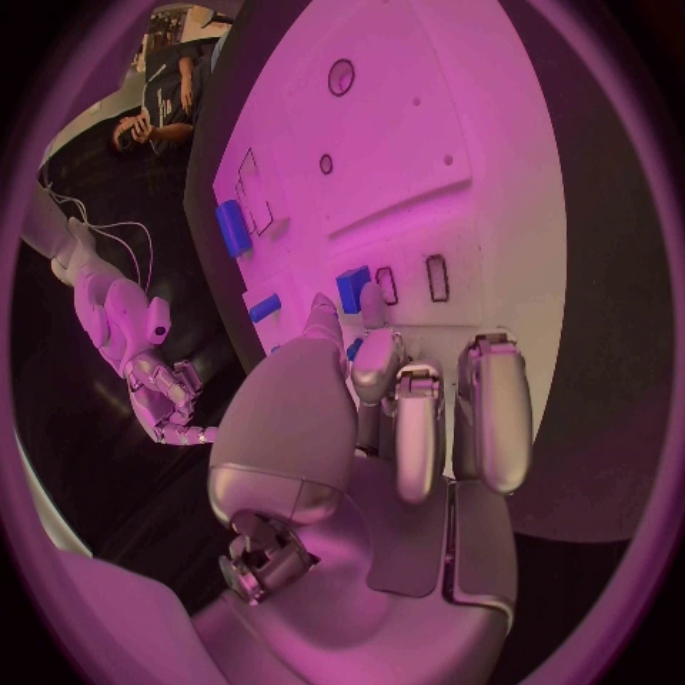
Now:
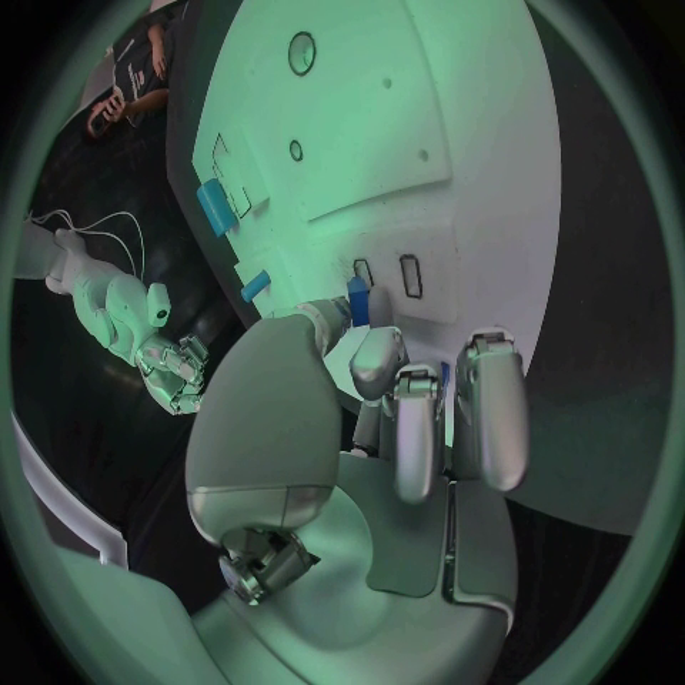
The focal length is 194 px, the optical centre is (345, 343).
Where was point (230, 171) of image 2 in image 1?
[253, 190]
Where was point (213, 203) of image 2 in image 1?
[230, 221]
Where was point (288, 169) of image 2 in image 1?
[316, 182]
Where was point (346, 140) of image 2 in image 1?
[377, 151]
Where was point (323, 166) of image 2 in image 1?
[352, 176]
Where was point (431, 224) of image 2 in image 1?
[456, 223]
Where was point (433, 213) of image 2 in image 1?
[456, 215]
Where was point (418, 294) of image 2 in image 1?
[445, 297]
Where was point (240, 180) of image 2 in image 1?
[264, 193]
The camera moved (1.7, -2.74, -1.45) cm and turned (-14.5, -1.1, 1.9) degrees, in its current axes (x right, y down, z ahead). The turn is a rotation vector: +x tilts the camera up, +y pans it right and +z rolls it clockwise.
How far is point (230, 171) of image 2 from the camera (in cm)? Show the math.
In image 1: (253, 190)
Lens distortion: too large to triangulate
Depth by eye ≈ 13.8 cm
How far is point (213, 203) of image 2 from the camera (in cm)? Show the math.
In image 1: (230, 221)
Lens distortion: too large to triangulate
Depth by eye ≈ 18.3 cm
